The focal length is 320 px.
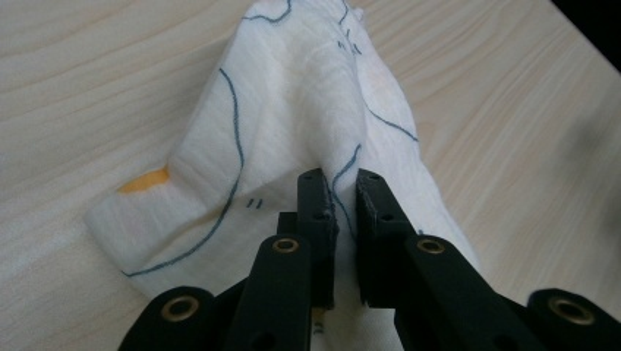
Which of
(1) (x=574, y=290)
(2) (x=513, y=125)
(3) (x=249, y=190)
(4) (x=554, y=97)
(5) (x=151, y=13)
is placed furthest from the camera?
(4) (x=554, y=97)

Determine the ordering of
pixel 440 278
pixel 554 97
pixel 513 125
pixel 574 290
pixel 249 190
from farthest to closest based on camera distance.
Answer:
pixel 554 97, pixel 513 125, pixel 574 290, pixel 249 190, pixel 440 278

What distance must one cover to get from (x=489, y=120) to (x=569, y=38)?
0.479 feet

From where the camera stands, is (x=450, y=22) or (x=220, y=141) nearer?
(x=220, y=141)

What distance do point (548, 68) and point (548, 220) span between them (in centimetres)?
12.9

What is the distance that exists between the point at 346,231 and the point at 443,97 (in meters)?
0.138

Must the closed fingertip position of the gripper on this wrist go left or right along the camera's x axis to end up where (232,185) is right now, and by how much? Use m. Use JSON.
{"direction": "left", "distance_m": 0.036}

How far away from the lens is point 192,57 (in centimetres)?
14.6

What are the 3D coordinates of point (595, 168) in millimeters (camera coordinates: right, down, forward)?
(194, -5, 215)

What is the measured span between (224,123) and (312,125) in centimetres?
3.2

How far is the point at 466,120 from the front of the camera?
7.56 inches

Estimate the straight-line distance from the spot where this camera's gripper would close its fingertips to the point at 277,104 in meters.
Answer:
0.042

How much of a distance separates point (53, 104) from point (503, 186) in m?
0.221

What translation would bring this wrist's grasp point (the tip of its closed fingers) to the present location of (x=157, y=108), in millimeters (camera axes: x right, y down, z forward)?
(-74, -35, 19)

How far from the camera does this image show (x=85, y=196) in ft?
0.371

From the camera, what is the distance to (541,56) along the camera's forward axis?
243mm

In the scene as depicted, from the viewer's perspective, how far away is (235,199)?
0.108m

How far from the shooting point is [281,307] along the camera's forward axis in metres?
0.054

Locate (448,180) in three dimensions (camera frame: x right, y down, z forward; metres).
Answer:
(0.074, 0.003, 0.171)

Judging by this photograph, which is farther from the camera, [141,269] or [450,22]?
[450,22]

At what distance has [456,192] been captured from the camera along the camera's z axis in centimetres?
17.0

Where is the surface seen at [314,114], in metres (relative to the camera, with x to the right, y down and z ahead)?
(0.001, -0.021, 0.109)

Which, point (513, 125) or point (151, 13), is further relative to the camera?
point (513, 125)

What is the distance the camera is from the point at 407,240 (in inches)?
2.88

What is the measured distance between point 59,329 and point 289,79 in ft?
0.372

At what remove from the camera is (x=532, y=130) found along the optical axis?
20.8 centimetres

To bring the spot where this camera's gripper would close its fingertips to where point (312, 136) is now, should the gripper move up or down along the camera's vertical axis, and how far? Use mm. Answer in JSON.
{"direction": "up", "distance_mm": 21}
